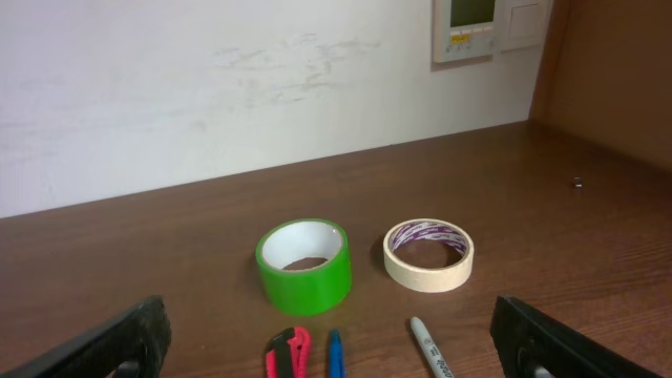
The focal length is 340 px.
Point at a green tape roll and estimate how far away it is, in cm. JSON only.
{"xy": [305, 292], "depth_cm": 30.6}
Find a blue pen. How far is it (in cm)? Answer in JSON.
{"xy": [337, 363], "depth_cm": 26.2}
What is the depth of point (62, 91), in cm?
50.6
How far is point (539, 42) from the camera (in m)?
0.631
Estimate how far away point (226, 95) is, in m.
0.558
